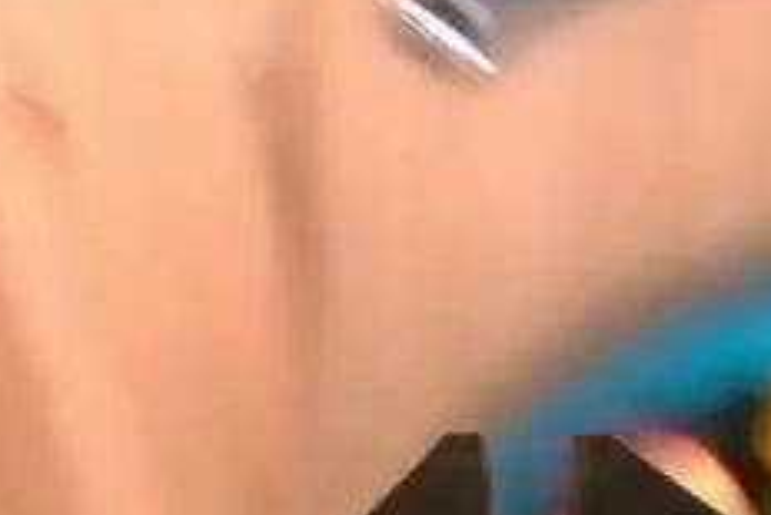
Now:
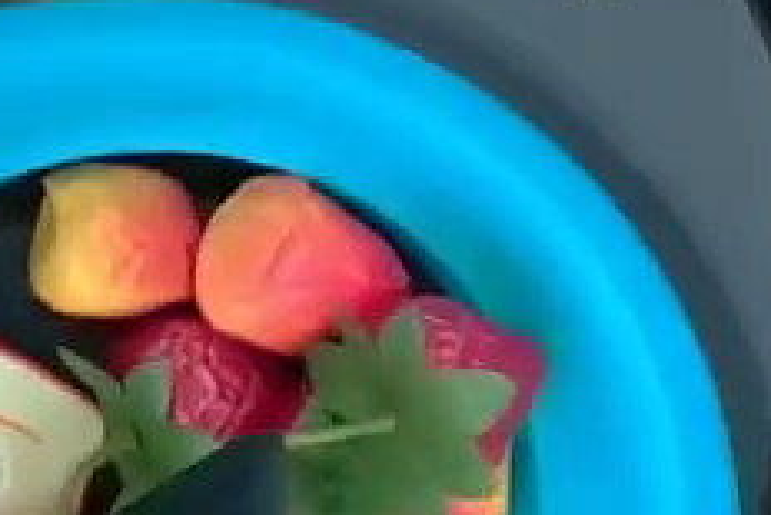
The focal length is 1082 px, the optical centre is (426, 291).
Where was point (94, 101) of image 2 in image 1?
out of view
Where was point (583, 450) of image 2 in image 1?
out of view
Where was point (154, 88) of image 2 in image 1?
out of view
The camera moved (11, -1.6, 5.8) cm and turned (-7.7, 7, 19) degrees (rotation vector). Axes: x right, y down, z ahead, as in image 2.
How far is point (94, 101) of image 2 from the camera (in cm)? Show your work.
In image 1: out of view, so can't triangulate
Depth ≈ 15.7 cm
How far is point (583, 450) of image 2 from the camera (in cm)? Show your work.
In image 1: out of view, so can't triangulate
Depth ≈ 19.1 cm
